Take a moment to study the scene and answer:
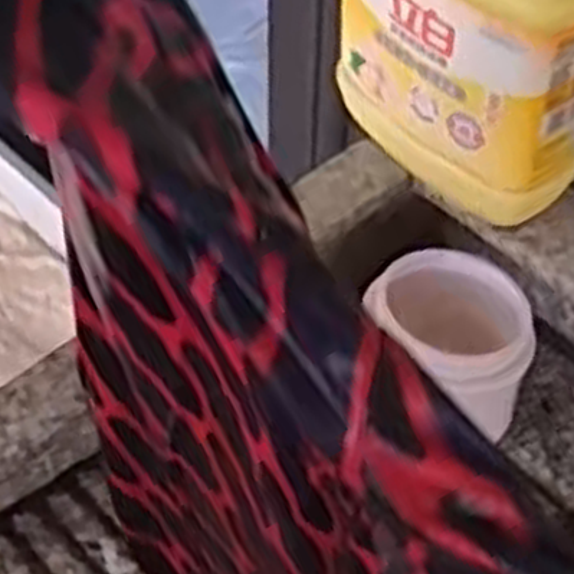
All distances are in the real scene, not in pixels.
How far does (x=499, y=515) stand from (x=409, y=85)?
475mm

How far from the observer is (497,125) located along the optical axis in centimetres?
56.7

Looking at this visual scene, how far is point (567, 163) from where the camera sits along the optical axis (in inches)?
23.28

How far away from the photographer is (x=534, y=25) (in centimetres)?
50.8

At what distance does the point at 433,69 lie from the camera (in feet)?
1.877

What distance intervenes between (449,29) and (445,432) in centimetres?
42.8

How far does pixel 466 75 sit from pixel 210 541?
273mm

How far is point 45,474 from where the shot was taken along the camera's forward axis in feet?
1.919

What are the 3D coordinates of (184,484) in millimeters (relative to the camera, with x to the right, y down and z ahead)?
(-31, 61, 358)

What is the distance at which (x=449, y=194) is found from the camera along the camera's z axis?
2.097 ft

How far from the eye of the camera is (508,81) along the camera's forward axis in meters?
0.541

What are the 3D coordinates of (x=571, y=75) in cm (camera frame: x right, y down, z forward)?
(13.3, -9.9, 53.5)

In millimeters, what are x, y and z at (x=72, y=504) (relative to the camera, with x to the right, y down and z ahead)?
(-109, 110, 595)

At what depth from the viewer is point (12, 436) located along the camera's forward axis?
541 mm

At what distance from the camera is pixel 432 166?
0.633 meters
